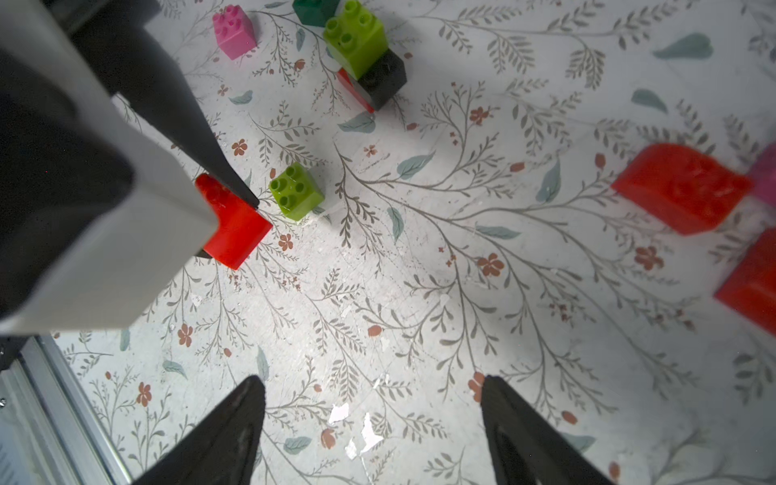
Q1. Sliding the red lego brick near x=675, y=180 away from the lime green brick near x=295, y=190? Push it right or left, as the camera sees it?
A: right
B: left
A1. A: right

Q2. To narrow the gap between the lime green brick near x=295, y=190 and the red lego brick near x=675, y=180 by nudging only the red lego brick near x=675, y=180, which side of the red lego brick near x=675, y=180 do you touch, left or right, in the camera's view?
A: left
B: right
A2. B: right

